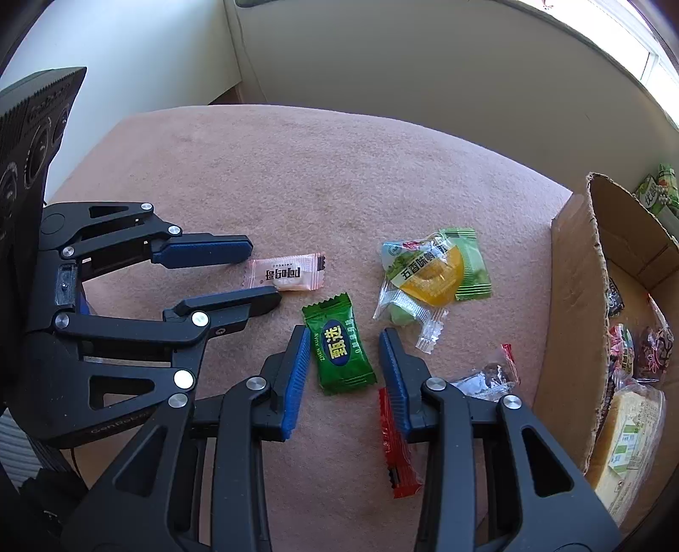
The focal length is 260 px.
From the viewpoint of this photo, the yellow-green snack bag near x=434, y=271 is 12.5 cm away.
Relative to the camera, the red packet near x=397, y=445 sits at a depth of 9.0 cm.
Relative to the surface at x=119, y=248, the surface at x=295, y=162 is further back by 9.6 cm.
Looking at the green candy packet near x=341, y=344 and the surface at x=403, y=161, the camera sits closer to the green candy packet near x=341, y=344.
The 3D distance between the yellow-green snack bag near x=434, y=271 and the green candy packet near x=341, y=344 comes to 5.8 cm.
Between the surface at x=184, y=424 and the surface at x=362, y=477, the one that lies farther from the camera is the surface at x=362, y=477.
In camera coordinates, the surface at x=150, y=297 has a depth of 14.1 cm.
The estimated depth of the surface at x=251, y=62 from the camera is 53.0 cm.
